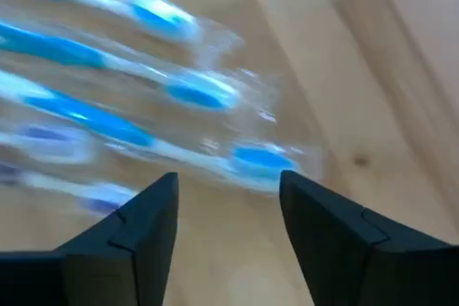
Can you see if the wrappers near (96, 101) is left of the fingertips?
yes
